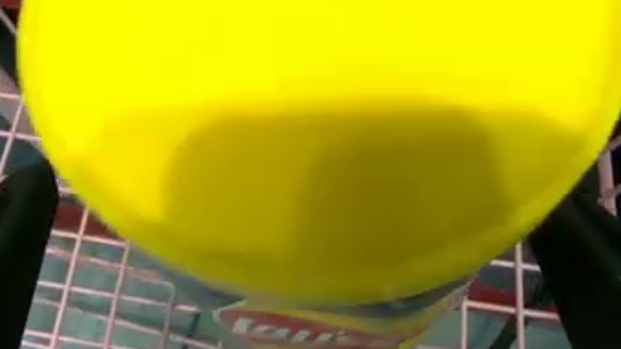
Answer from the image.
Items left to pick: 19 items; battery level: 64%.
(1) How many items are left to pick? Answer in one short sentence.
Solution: There are 19 items left to pick.
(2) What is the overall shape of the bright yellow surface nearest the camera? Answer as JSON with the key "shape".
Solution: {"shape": "round"}
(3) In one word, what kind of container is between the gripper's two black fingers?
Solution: Canister
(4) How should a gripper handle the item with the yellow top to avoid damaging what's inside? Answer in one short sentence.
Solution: Hold it gently by its sides and keep it upright without squeezing hard.
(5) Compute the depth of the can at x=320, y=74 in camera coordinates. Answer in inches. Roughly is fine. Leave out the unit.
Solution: 3
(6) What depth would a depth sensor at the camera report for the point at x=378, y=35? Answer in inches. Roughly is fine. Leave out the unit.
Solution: 3
